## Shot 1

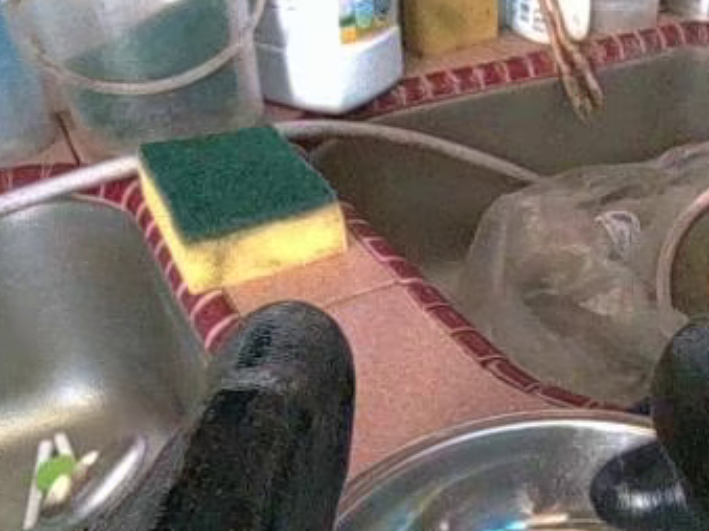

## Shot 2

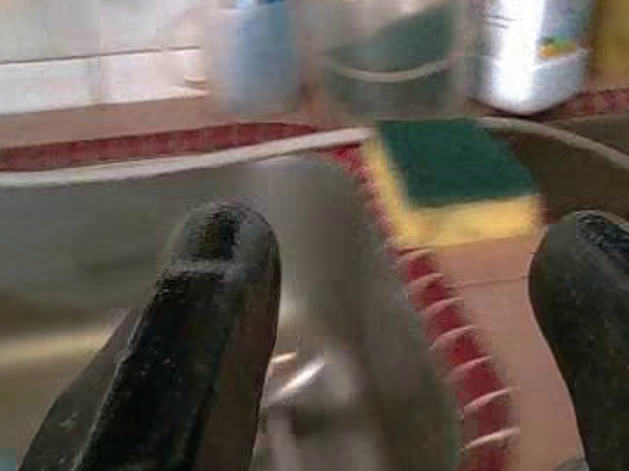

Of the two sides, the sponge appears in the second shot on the right.
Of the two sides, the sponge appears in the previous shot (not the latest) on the left.
